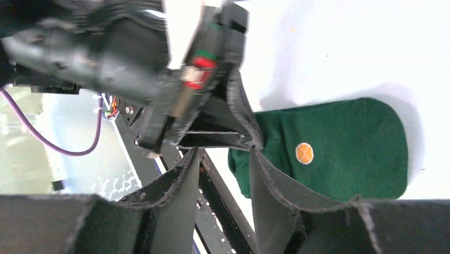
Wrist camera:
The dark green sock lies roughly 0.091 m from the fingertips.
